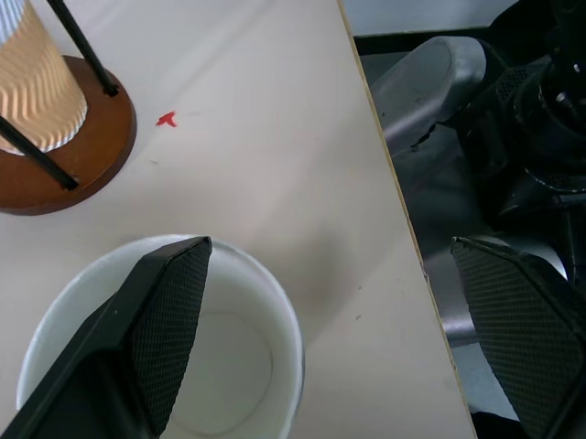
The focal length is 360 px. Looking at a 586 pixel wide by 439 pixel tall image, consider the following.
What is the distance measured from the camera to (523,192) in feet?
1.060

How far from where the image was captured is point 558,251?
12.76 inches

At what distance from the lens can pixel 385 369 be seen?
0.585ft

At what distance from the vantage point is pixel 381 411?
172mm

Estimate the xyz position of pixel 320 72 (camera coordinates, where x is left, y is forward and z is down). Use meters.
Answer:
(-0.018, 0.239, -0.099)

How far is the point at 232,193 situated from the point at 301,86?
0.087 meters

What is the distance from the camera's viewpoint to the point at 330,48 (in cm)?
24.6

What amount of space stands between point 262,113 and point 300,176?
4.9 centimetres

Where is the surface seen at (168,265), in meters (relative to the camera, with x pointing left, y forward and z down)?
(0.026, 0.075, 0.009)

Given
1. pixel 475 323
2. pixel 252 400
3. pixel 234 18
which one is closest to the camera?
pixel 475 323

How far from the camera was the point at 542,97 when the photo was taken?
0.282m

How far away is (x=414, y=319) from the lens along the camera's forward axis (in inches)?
7.36

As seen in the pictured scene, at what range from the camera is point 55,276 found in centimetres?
18.8

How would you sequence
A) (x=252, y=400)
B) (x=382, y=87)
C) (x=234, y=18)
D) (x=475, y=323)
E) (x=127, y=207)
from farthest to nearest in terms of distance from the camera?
1. (x=382, y=87)
2. (x=234, y=18)
3. (x=127, y=207)
4. (x=252, y=400)
5. (x=475, y=323)

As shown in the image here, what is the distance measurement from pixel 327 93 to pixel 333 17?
0.224ft

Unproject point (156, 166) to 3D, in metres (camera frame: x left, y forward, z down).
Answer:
(0.081, 0.212, -0.032)

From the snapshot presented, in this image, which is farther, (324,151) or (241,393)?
(324,151)

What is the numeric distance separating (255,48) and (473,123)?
23.7 centimetres

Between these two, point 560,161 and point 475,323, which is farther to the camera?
point 560,161

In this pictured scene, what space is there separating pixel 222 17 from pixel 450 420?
284mm

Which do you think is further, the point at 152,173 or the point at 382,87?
the point at 382,87

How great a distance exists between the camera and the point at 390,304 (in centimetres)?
18.9

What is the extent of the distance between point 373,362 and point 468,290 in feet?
0.320
